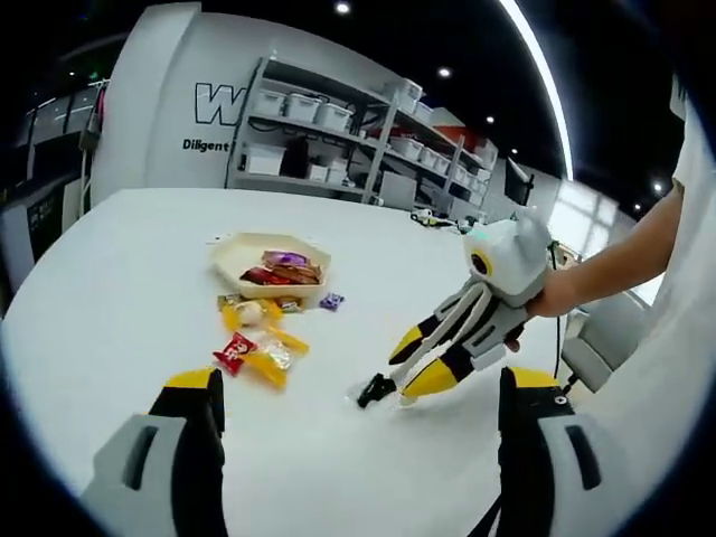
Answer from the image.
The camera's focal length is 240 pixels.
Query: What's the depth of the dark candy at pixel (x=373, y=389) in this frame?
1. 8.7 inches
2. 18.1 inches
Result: 1. 8.7 inches
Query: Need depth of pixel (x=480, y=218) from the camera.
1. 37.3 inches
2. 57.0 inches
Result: 2. 57.0 inches
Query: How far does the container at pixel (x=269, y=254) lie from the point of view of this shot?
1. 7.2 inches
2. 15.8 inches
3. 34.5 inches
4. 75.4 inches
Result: 2. 15.8 inches
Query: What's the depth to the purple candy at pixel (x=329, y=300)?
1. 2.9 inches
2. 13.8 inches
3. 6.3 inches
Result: 2. 13.8 inches
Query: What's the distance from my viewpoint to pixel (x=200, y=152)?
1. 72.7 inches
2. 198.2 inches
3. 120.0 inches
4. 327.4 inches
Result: 1. 72.7 inches
